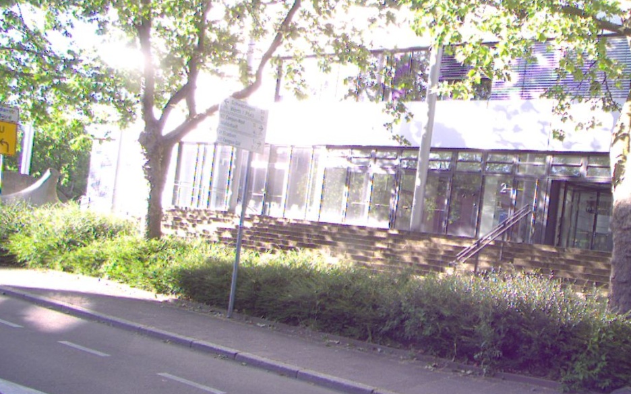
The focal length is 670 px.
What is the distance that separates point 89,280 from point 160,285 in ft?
7.16

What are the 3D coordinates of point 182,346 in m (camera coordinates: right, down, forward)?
(-1.79, 1.99, 9.45)

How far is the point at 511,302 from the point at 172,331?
493 centimetres

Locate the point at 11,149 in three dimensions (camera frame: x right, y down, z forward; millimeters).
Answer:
(-6887, -997, 16959)

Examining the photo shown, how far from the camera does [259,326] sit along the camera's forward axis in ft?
36.6

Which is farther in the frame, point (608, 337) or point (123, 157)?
point (123, 157)

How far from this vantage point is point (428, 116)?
20.4 m

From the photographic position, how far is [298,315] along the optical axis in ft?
35.9

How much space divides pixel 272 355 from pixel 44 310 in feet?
14.4

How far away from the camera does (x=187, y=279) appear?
1277cm

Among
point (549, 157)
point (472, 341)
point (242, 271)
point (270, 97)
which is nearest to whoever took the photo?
point (472, 341)

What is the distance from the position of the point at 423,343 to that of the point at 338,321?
65.2 inches

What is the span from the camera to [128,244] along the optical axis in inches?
571

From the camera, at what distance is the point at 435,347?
360 inches

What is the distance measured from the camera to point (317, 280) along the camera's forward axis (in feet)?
38.7

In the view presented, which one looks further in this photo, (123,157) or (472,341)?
(123,157)

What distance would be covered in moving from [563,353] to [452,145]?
1677 centimetres

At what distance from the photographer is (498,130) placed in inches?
904

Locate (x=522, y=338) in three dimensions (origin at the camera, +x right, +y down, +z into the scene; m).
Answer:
(2.69, 1.77, 8.28)

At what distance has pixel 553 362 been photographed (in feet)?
26.4

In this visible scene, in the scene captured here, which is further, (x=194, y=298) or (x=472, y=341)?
(x=194, y=298)

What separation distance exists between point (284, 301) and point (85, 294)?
4.09m

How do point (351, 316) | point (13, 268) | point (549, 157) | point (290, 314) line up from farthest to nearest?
point (549, 157) → point (13, 268) → point (290, 314) → point (351, 316)
